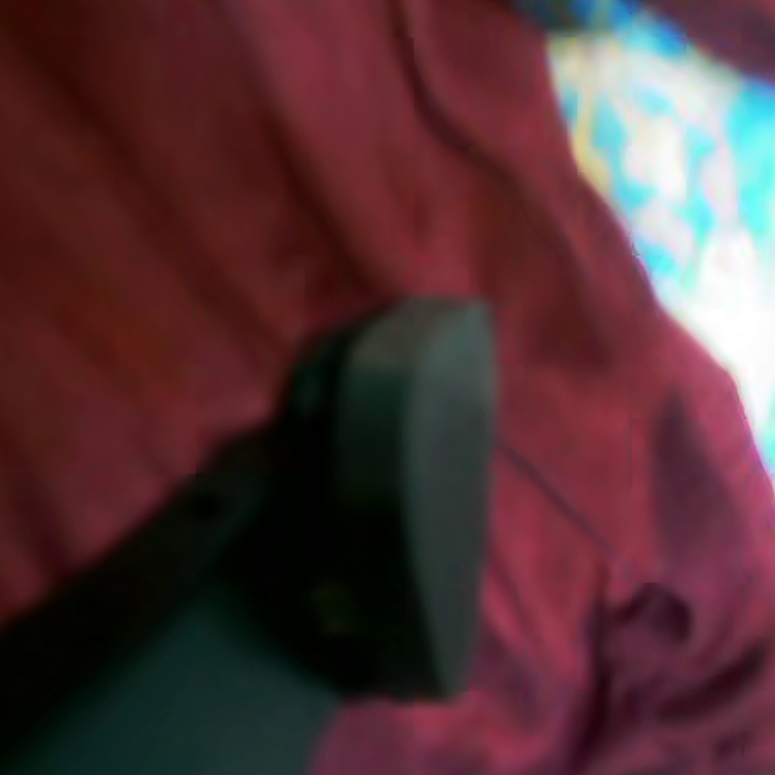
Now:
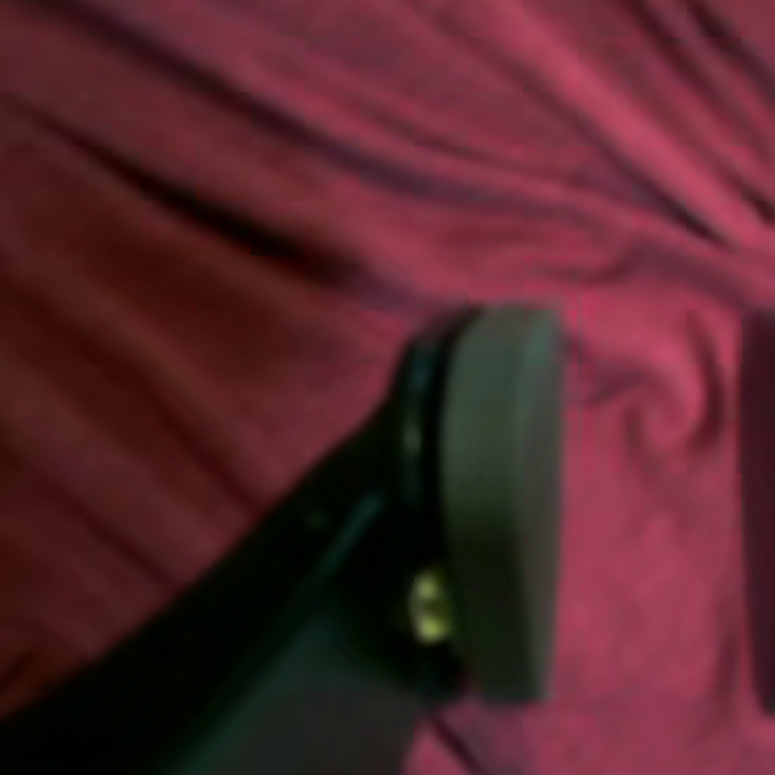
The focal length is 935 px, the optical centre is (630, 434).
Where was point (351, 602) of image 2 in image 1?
on the gripper
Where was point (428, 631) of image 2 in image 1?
on the gripper
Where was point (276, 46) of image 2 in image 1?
out of view
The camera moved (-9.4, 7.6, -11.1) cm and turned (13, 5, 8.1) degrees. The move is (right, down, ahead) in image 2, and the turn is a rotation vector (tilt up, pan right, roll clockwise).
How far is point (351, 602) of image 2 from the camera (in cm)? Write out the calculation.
Match in image 1: it moves with the camera, so can't triangulate
Depth by eye ≈ 7.7 cm
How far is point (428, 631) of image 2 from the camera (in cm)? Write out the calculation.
Match in image 1: it moves with the camera, so can't triangulate
Depth by eye ≈ 9.1 cm
